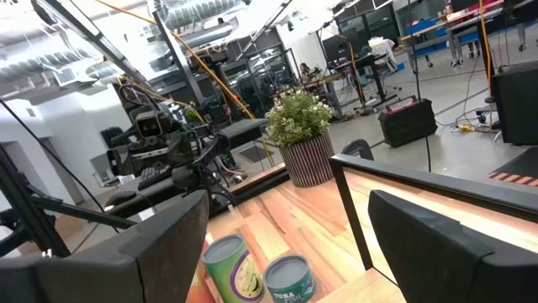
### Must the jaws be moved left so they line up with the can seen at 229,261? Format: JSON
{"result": true}

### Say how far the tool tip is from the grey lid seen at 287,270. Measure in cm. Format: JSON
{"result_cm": 30.0}

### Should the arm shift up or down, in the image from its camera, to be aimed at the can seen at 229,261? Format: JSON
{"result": "down"}

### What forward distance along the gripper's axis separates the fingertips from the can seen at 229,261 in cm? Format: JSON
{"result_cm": 18.8}

